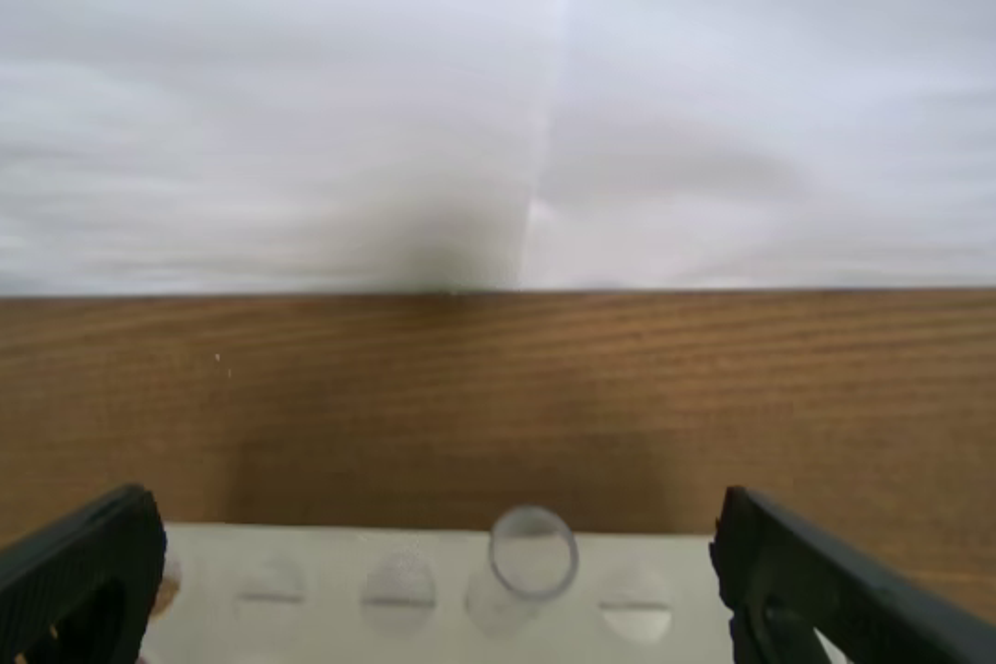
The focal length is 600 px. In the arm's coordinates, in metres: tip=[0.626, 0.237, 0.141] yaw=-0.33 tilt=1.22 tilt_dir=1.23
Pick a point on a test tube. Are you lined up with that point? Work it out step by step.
Test tube: pixel (526, 578)
Where the gripper would land, going straight down: (451, 595)
Offset right in the picture ≈ 0.017 m
Offset up in the picture ≈ 0.005 m
Picture right, in the arm's axes = (cos(yaw), sin(yaw)) = (cos(-0.33), sin(-0.33)) = (0.946, -0.324)
Picture up, in the arm's axes = (-sin(yaw), cos(yaw)) = (0.324, 0.946)
Move = offset right × picture right + offset up × picture up = 0.017 × (0.946, -0.324) + 0.005 × (0.324, 0.946) = (0.018, -0.001) m
Goal = tip + move = (0.626, 0.237) + (0.018, -0.001) = (0.644, 0.236) m
Length of the move = √(0.018² + (-0.001)²) = 0.018 m
Lined up (within 0.02 m)? 0.018 < 0.02, so yes
